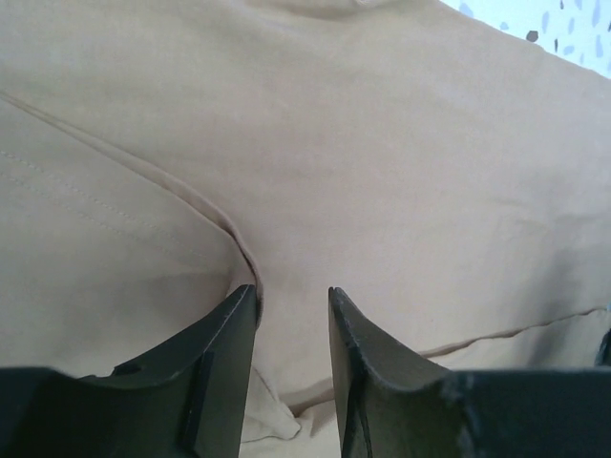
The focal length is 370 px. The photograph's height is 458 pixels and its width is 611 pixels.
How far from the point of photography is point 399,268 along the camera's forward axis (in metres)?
0.238

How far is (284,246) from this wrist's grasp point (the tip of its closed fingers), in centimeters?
4.7

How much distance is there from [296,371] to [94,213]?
0.135 metres

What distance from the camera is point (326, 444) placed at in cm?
23.7

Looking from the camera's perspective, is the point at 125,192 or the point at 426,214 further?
the point at 426,214

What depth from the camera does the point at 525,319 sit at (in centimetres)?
33.4

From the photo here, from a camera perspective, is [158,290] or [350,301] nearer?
[350,301]

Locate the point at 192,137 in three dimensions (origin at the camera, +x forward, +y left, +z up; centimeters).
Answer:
(15.8, 5.1, 4.0)

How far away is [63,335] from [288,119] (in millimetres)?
134

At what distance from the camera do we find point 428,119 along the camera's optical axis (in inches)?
8.83

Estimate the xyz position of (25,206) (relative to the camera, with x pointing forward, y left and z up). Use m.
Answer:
(0.134, 0.104, 0.009)

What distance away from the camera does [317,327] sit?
0.703ft

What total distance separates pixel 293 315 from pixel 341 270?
0.122 feet

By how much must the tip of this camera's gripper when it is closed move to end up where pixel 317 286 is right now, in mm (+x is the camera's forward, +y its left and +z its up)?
(60, -11, -6)

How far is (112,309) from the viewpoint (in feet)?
0.512

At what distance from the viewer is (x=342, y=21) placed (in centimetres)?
18.2

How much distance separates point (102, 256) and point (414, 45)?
7.58 inches

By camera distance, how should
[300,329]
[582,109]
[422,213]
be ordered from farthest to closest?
1. [582,109]
2. [422,213]
3. [300,329]

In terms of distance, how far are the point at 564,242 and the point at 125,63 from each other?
1.227ft

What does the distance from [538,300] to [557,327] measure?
0.058m

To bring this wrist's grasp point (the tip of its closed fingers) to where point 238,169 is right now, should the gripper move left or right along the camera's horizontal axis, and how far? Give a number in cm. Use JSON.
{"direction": "left", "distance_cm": 2.6}

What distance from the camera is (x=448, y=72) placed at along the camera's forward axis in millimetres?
225

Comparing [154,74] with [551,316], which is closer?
[154,74]

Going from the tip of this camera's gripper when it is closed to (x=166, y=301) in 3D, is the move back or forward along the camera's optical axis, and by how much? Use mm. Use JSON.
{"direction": "forward", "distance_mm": 19}

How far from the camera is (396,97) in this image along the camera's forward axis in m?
0.209

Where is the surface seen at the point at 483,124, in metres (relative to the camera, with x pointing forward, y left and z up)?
(0.251, -0.117, 0.073)

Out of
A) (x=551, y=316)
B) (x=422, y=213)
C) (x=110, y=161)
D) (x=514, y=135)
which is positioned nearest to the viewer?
(x=110, y=161)
